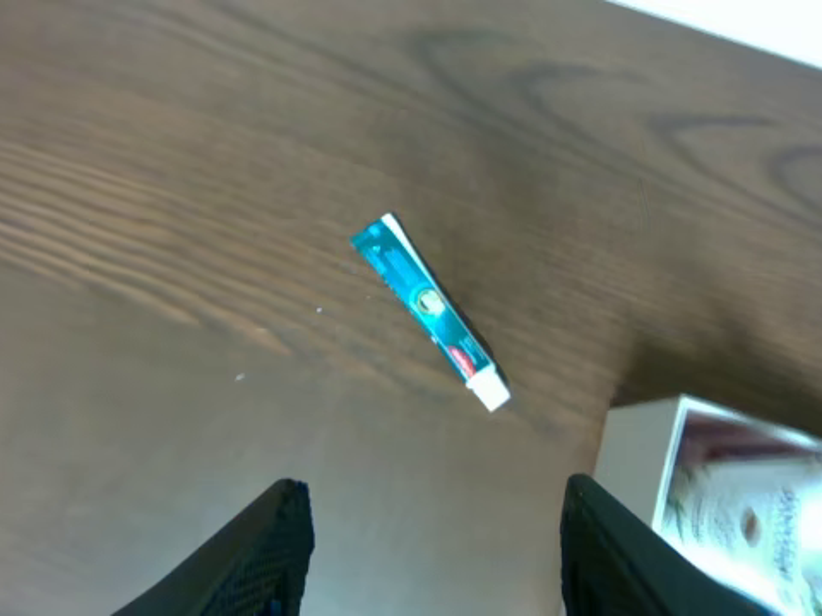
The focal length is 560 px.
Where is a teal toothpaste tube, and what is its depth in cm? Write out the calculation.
Pixel: (381, 242)
Endpoints: (369, 226), (508, 398)
Apparent size = sqrt((508 - 369)^2 + (398 - 226)^2) = 221 px
True size: about 14.3 cm
Distance = focal length * true size / apparent size = 560 * 14.3 / 221 = 36.2 cm
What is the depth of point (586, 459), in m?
0.353
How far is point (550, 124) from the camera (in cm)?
41.0
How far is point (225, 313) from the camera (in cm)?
35.6
